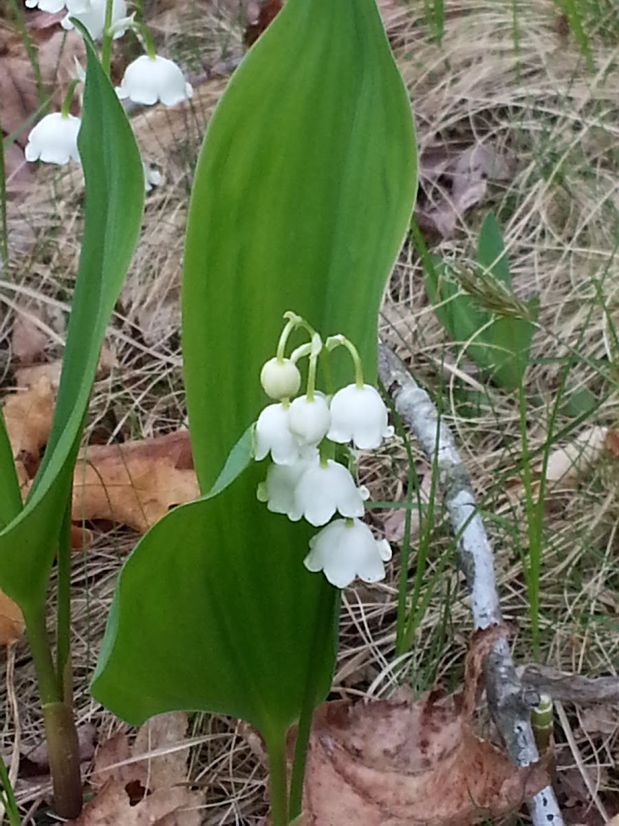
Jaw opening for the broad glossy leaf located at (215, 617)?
3.0 centimetres
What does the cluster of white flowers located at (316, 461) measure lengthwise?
2.9 centimetres
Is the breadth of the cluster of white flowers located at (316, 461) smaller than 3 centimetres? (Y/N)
Y
